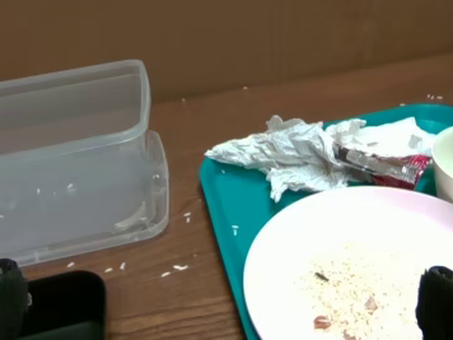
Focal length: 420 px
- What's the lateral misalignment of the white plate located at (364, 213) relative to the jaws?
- right by 11.4 centimeters
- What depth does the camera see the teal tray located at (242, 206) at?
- 37.8 centimeters
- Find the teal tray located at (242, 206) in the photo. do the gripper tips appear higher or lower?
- lower
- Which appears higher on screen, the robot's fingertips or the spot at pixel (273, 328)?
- the robot's fingertips
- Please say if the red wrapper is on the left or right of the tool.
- right
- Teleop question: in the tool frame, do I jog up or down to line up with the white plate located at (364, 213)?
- down
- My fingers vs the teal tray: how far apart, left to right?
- right by 1.8 centimeters
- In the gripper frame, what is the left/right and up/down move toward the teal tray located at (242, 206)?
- right by 1.8 centimeters, down by 15.2 centimeters
